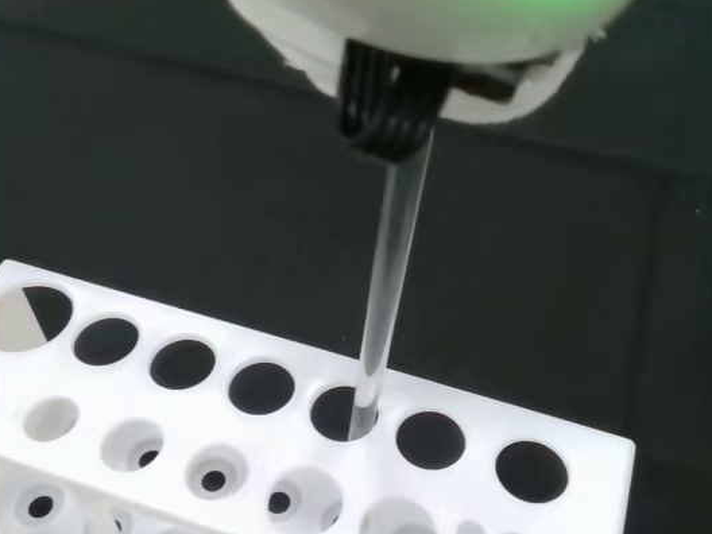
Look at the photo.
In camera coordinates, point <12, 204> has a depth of 454 mm.
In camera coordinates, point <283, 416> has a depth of 263 mm.
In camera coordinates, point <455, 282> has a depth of 420 mm.
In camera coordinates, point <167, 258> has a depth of 429 mm.
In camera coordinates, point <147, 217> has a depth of 448 mm.
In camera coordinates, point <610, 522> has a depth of 240 mm.
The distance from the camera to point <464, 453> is 254 mm.
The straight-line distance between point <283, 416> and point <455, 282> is 178 mm.
